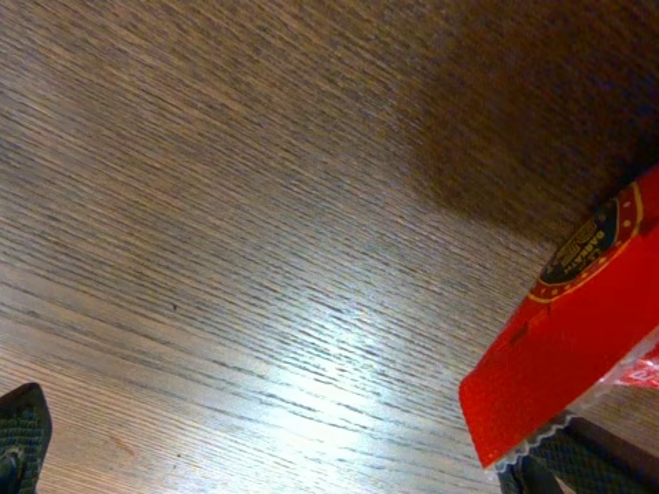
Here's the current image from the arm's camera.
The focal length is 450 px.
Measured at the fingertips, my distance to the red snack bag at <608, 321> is 2.5in.
